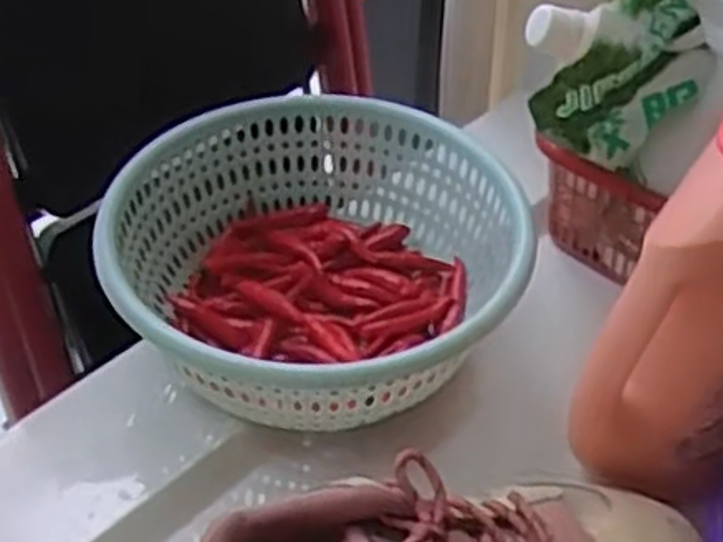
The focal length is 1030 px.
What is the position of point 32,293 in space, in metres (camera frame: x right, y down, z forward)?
(-0.246, 0.017, 0.762)

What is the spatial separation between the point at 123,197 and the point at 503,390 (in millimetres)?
275

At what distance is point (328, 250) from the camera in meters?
0.628

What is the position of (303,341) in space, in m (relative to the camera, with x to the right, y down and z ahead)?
(-0.033, 0.040, 0.590)

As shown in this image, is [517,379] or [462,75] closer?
[517,379]

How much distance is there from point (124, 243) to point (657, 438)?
0.972 ft

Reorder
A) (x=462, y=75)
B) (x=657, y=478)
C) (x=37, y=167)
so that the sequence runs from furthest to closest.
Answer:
(x=462, y=75)
(x=37, y=167)
(x=657, y=478)

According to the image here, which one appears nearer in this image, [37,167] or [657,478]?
[657,478]

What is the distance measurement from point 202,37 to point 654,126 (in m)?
0.390

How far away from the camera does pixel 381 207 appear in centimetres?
66.1

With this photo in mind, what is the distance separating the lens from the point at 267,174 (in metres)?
0.653

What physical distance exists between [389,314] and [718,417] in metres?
0.190

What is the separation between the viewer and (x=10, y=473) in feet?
1.883

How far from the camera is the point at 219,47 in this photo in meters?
0.859

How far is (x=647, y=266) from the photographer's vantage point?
1.487 feet

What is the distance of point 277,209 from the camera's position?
2.167 feet

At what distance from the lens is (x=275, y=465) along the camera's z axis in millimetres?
568

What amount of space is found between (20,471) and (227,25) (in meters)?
0.432

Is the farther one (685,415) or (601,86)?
(601,86)

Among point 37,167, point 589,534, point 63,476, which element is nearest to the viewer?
point 589,534

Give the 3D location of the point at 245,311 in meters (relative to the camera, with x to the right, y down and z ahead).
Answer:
(-0.069, 0.024, 0.610)

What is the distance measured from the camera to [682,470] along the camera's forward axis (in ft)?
1.678

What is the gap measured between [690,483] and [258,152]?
31.5cm
